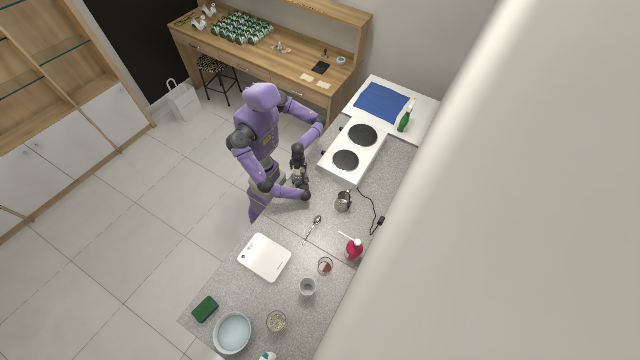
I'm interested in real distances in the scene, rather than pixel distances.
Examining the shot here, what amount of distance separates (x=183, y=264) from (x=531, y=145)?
2406mm

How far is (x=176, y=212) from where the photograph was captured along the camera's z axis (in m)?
2.34

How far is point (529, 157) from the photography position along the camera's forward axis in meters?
0.13

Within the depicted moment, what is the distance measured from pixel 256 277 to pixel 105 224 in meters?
1.82

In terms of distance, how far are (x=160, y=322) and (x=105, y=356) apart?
359 millimetres

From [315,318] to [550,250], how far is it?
4.088 feet

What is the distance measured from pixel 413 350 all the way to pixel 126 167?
308.5 cm

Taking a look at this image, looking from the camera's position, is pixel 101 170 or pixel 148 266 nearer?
pixel 148 266

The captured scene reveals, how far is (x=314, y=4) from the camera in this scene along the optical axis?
212.0cm

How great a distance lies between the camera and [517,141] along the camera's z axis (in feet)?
0.52

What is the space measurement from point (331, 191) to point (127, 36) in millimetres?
2385

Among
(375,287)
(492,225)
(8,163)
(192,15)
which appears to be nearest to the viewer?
(492,225)

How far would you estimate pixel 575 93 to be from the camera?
0.12 meters

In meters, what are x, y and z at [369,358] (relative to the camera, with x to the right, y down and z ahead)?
(0.044, 0.157, 0.233)

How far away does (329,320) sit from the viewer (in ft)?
3.86

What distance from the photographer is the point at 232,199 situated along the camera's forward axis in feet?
7.97

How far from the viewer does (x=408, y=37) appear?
6.809 feet

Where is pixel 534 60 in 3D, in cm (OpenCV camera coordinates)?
(17.0, -9.5, 21.1)

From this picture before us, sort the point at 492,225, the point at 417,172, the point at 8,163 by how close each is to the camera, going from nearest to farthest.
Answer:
1. the point at 492,225
2. the point at 417,172
3. the point at 8,163

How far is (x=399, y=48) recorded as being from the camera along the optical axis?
85.62 inches

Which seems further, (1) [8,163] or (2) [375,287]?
(1) [8,163]

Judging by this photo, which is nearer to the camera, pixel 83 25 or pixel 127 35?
pixel 83 25

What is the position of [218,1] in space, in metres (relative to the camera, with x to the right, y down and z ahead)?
(-1.070, -1.882, 2.796)
